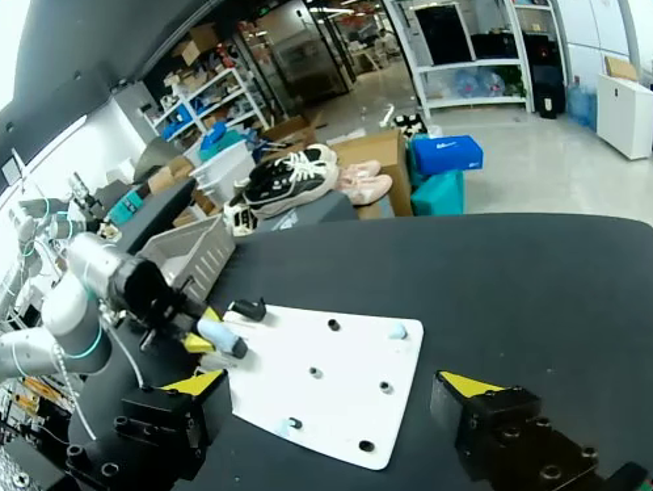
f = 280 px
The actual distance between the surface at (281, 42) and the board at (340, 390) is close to 5.82 m.
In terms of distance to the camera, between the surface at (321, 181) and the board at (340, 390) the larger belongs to the surface at (321, 181).
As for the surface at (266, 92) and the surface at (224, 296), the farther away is the surface at (266, 92).
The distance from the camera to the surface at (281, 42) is 4.27 m.
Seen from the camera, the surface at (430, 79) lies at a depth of 2.47 m.
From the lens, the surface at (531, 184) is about 1.37 m away.
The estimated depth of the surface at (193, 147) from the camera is 2.59 m.
